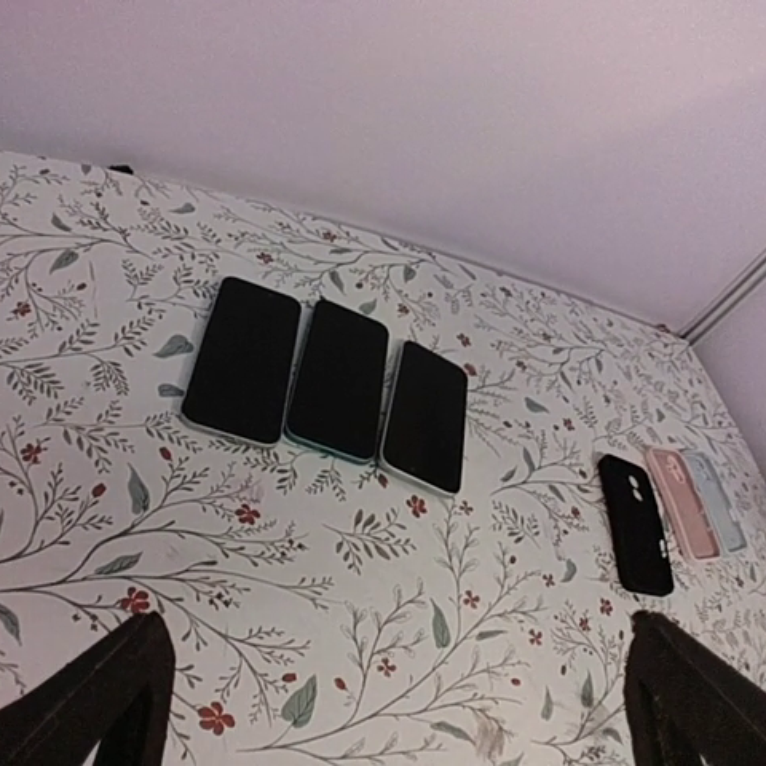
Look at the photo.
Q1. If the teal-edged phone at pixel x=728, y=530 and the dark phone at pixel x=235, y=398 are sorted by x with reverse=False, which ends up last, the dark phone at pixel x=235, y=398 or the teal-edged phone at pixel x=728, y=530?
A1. The teal-edged phone.

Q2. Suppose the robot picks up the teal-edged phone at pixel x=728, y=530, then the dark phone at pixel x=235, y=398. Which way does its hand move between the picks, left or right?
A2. Left.

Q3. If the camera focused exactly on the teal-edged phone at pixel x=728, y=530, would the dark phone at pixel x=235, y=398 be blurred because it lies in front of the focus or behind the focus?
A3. In front of the focus.

